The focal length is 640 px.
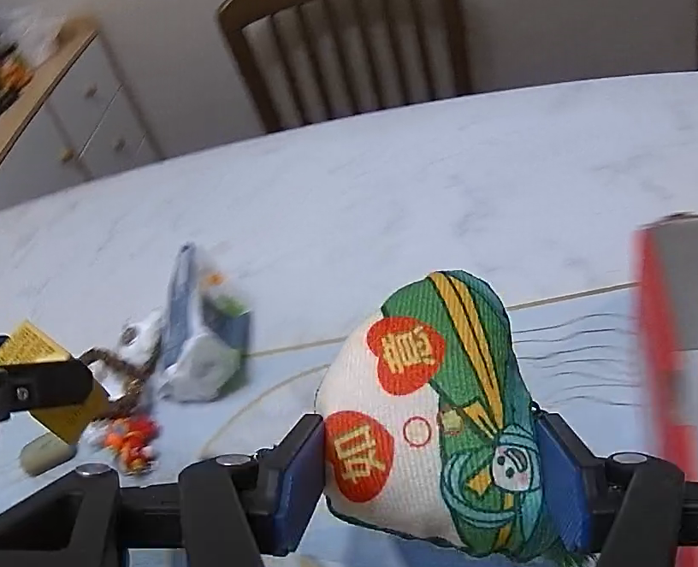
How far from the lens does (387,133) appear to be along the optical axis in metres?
0.631

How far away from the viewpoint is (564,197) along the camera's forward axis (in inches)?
19.58

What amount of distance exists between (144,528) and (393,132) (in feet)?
1.891

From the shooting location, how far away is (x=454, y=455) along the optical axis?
128 mm

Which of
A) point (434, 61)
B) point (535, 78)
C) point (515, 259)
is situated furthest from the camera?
point (535, 78)

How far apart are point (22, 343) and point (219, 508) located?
0.246 m

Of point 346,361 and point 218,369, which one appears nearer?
point 346,361

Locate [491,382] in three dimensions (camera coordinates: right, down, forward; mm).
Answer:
(30, 22, 135)

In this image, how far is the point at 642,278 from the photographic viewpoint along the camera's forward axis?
0.995 feet

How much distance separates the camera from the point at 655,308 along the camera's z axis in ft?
0.912

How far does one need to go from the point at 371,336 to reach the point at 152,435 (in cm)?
34.2

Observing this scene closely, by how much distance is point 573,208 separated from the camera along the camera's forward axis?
485mm

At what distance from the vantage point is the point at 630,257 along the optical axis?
43.5cm

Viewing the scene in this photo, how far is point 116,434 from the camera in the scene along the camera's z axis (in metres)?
0.428

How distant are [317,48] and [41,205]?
658 millimetres

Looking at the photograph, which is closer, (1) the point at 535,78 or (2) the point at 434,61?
(2) the point at 434,61

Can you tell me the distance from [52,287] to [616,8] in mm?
1195

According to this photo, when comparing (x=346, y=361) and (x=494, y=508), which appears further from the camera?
(x=346, y=361)

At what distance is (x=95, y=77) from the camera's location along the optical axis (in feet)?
3.916

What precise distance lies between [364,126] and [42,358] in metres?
0.457

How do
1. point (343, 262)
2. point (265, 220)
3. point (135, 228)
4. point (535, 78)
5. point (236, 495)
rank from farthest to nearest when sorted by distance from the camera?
point (535, 78), point (135, 228), point (265, 220), point (343, 262), point (236, 495)

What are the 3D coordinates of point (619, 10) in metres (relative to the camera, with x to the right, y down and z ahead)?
(0.564, -0.587, 1.192)

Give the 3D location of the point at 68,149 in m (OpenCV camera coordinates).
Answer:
(-0.513, -0.237, 1.066)
